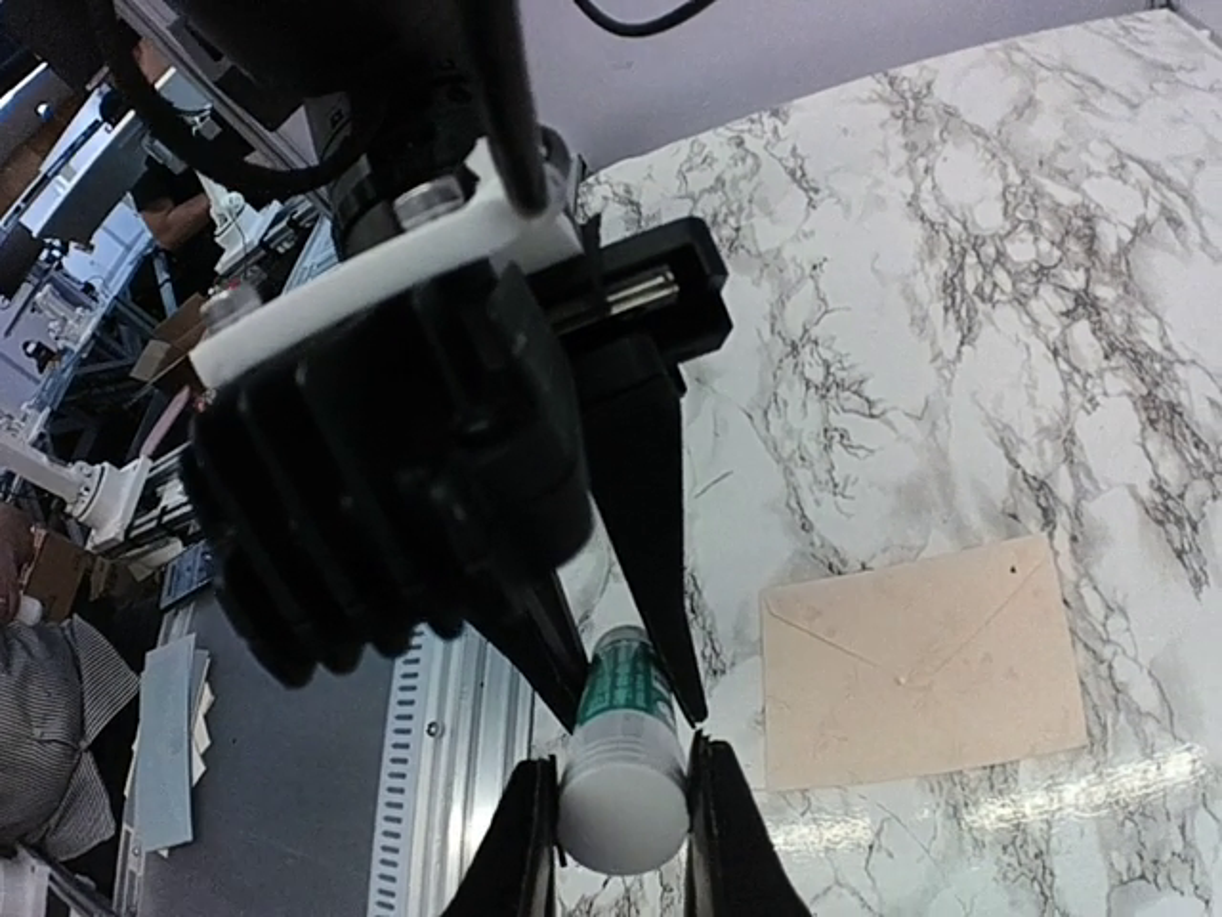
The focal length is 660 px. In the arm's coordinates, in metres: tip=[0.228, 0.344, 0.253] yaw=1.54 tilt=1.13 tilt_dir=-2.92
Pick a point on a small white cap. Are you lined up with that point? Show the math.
Small white cap: pixel (625, 822)
Spot straight below the gripper: (602, 788)
Offset right in the picture ≈ 0.007 m
Offset up in the picture ≈ -0.006 m
Picture right, in the arm's axes = (cos(yaw), sin(yaw)) = (cos(1.54), sin(1.54)) = (0.031, 1.000)
Picture up, in the arm's axes = (-sin(yaw), cos(yaw)) = (-1.000, 0.031)
Move = offset right * picture right + offset up * picture up = 0.007 * (0.031, 1.000) + (-0.006) * (-1.000, 0.031) = (0.006, 0.007) m
New position = tip + move = (0.228, 0.344) + (0.006, 0.007) = (0.234, 0.351) m
Length of the move = sqrt(0.006^2 + 0.007^2) = 0.009 m
Lined up (within 0.02 m)? 0.009 < 0.02, so yes
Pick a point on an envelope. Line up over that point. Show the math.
Envelope: pixel (927, 667)
Spot straight below the gripper: (602, 788)
Offset right in the picture ≈ 0.056 m
Offset up in the picture ≈ 0.066 m
Picture right, in the arm's axes = (cos(yaw), sin(yaw)) = (cos(1.54), sin(1.54)) = (0.031, 1.000)
Picture up, in the arm's axes = (-sin(yaw), cos(yaw)) = (-1.000, 0.031)
Move = offset right * picture right + offset up * picture up = 0.056 * (0.031, 1.000) + 0.066 * (-1.000, 0.031) = (-0.064, 0.058) m
New position = tip + move = (0.228, 0.344) + (-0.064, 0.058) = (0.164, 0.402) m
Length of the move = sqrt((-0.064)^2 + 0.058^2) = 0.086 m
Already lined up (within 0.02 m)? 0.086 >= 0.02, so no
